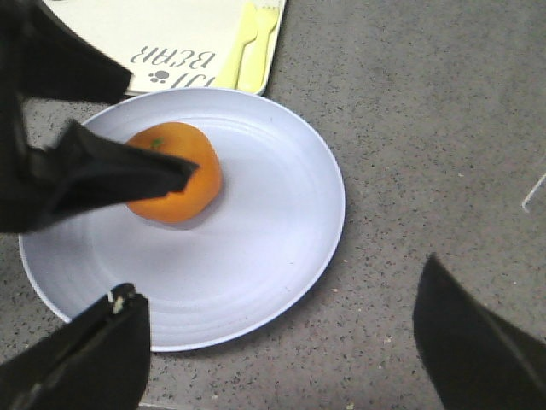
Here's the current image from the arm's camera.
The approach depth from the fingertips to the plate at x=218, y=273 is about 6.3 in.
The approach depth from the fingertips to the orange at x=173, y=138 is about 7.4 in.
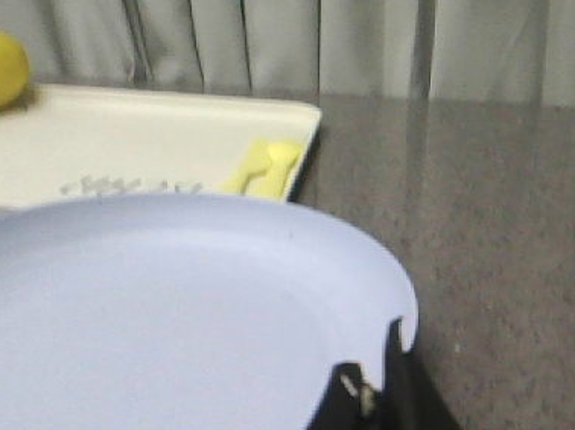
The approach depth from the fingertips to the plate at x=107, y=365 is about 6.5 in.
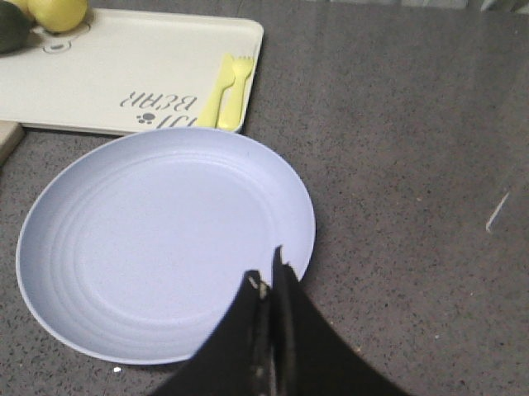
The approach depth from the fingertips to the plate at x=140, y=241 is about 8.1 in.
